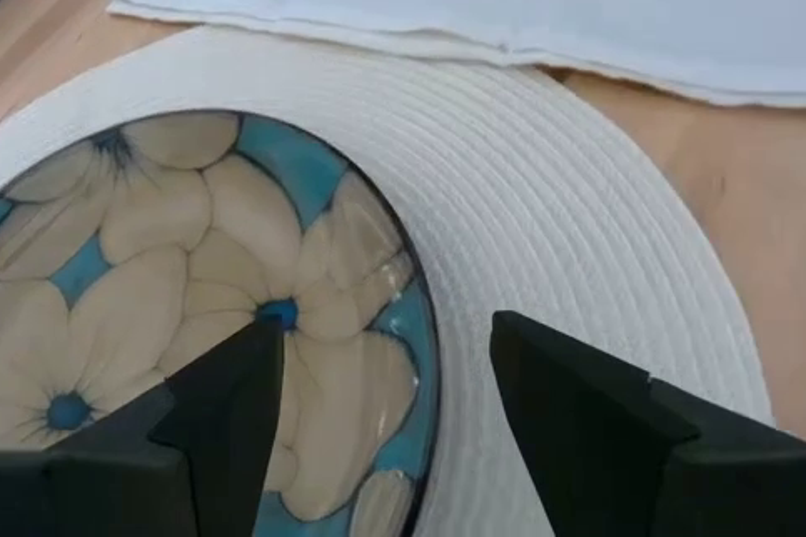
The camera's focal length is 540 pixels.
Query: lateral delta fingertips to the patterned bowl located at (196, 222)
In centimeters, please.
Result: left 6.5
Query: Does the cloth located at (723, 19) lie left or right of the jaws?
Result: right
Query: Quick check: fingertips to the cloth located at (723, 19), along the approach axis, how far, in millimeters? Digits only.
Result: 124
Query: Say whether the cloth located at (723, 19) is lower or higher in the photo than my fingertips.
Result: higher
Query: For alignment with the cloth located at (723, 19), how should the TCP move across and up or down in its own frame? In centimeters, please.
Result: right 13.5, then up 6.6
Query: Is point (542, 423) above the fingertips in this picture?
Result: no
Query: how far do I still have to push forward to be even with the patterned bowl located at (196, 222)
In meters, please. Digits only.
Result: 0.099
